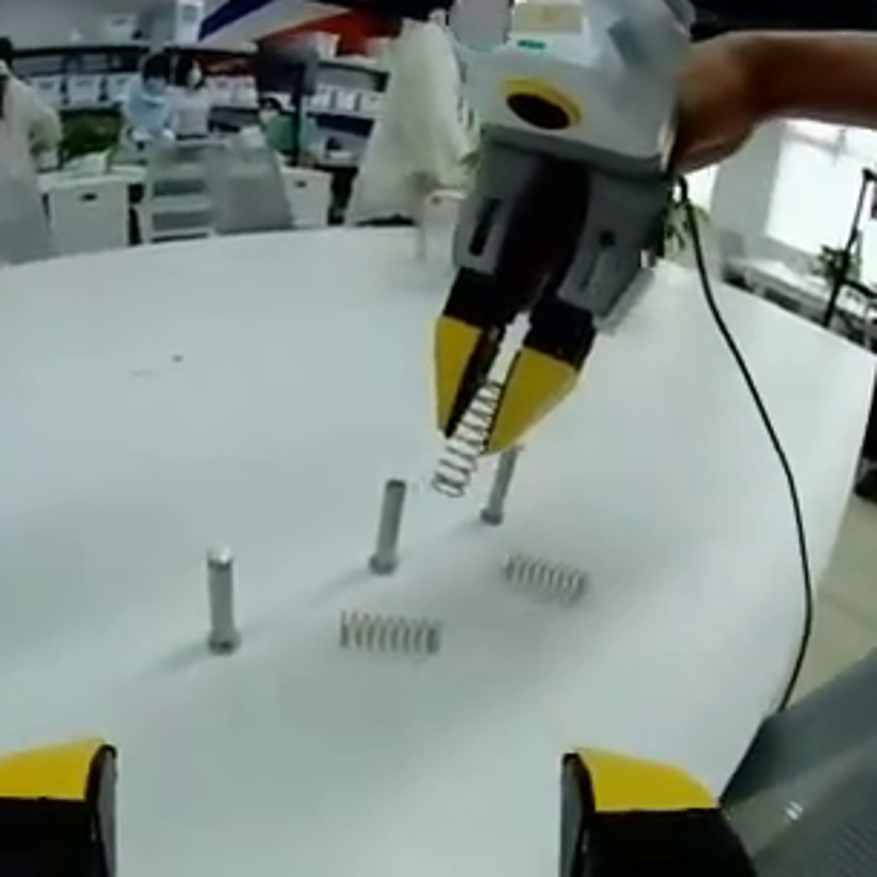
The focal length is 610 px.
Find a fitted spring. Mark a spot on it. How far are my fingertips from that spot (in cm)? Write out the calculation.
Where the fingertips would meet: at (367, 763), depth ≈ 11.6 cm
Fitted spring: at (464, 450), depth ≈ 24.7 cm
Ahead = object depth - fingertip depth = 24.7 - 11.6 = 13.1 cm
Right of the fingertips ≈ 4.3 cm
Down from the fingertips ≈ -7.0 cm
Total distance = sqrt(ahead^2 + right^2 + down^2) = sqrt(13.1^2 + 4.3^2 + (-7.0)^2) = 15.5 cm
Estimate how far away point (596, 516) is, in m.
0.43
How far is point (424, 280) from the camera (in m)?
1.00
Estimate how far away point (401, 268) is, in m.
1.07
